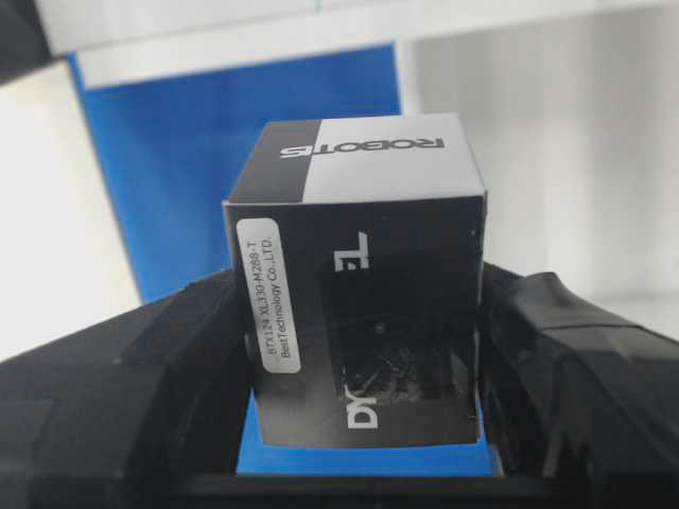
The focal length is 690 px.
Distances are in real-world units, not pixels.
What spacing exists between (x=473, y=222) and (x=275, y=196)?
3.5 cm

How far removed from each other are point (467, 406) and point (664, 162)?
0.866ft

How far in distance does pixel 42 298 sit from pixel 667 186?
0.386 m

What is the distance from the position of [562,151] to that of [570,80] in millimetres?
36

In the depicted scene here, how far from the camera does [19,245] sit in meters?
0.443

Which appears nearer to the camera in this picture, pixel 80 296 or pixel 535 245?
pixel 535 245

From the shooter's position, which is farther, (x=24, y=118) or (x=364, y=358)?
(x=24, y=118)

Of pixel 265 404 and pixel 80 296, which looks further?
pixel 80 296

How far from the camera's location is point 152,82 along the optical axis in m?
0.375

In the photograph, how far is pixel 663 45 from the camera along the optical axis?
12.76 inches

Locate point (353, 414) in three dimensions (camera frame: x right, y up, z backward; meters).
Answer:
(0.004, -0.031, -0.144)

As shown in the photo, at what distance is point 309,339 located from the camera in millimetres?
135

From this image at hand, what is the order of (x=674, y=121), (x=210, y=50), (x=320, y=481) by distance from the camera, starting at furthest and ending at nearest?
(x=674, y=121), (x=210, y=50), (x=320, y=481)

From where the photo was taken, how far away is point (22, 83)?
39.0cm

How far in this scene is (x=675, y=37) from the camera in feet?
1.055

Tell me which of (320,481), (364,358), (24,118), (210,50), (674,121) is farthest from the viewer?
(24,118)

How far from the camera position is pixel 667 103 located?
336 millimetres

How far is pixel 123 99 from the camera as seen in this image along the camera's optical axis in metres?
0.382

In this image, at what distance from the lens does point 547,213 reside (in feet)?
1.215

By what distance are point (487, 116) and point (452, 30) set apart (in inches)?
3.62

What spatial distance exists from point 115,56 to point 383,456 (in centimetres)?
30.0

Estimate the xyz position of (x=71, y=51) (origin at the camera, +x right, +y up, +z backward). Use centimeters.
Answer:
(-11.6, 9.4, -30.3)

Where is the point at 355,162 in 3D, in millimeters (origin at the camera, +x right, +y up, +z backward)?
(4, 20, -134)
